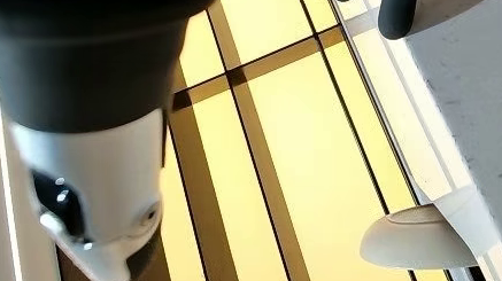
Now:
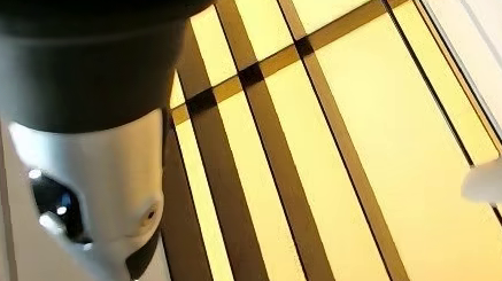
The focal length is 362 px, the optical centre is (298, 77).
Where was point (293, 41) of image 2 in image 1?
[226, 70]
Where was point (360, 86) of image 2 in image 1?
[285, 118]
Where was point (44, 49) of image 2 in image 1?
on the gripper
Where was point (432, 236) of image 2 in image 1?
[339, 267]
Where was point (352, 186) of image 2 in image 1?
[269, 216]
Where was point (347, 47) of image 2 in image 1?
[277, 79]
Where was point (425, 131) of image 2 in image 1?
[341, 166]
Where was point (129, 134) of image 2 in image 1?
on the gripper
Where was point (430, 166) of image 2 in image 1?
[343, 200]
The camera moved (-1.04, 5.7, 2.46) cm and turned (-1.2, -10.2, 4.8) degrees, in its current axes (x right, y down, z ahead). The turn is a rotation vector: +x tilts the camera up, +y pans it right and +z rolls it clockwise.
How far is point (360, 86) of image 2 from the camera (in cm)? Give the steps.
Match in image 1: (285, 118)
Lens distortion: small
Corrected for the turn = (285, 118) rotated by (1.2, 10.2, -4.8) degrees = (353, 109)
Shift in y = 109 - 86 = 23 px
Pixels from centre = 109 - 77 = 32 px
Depth = (focal length × move down - pixels from centre × move ahead) / shift = (362 × 5.7 - 32 × 2.46) / 23 = (2063.4 - 78.72) / 23 = 1984.68 / 23 = 86.3 cm
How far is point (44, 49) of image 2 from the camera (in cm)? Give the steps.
Match in image 1: it moves with the camera, so can't triangulate
Depth ≈ 4.8 cm
